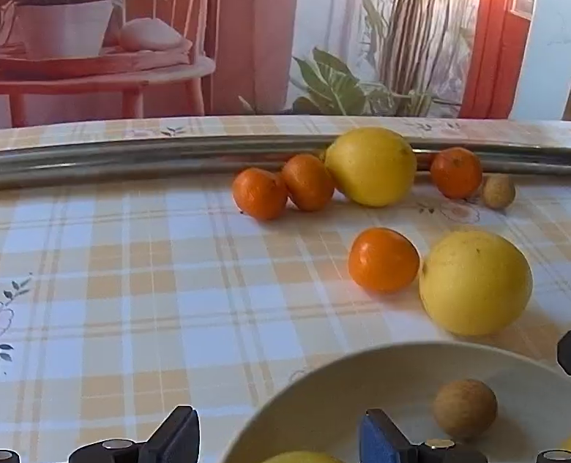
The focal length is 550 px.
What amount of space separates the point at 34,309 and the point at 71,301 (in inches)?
0.81

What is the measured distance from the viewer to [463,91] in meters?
0.845

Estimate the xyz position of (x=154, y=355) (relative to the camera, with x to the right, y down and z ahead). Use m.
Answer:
(-0.062, 0.058, 0.250)

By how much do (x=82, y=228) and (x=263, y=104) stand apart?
0.546 m

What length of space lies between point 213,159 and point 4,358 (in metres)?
0.206

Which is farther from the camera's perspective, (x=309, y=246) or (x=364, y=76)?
(x=364, y=76)

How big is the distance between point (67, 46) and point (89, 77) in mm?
58

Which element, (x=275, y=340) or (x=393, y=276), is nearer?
(x=275, y=340)

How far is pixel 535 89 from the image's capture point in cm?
93.4

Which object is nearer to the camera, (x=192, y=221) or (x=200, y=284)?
(x=200, y=284)

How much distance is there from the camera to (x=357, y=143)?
0.360m

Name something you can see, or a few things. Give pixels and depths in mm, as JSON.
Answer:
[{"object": "smooth cream plate", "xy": [404, 374], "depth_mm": 227}]

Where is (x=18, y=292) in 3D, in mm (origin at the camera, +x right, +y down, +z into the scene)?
(-147, 31, 277)

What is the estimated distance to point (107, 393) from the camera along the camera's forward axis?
227mm

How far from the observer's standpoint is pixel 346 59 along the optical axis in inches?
31.67

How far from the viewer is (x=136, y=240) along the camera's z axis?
1.067ft

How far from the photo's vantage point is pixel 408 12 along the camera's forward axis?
76.7 centimetres

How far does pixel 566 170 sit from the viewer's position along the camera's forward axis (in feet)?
1.512
